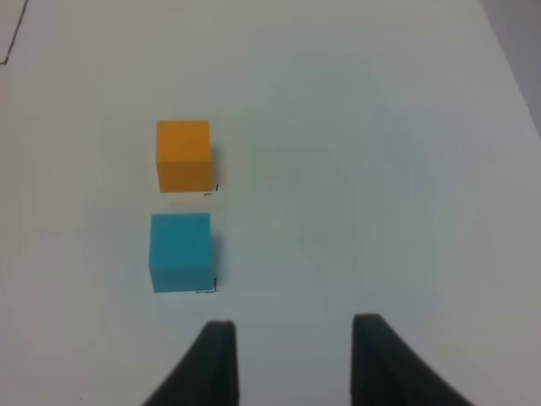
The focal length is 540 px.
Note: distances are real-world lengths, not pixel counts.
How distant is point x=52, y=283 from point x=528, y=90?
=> The direct distance between point x=528, y=90 and point x=52, y=283 works out to 45.8 cm.
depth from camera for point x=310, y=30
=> The range from the camera to point x=310, y=30 is 56.1 cm.
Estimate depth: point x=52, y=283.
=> The depth of point x=52, y=283 is 37.7 cm.
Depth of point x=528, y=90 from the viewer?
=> The distance from the camera to point x=528, y=90 comes out to 52.8 cm.
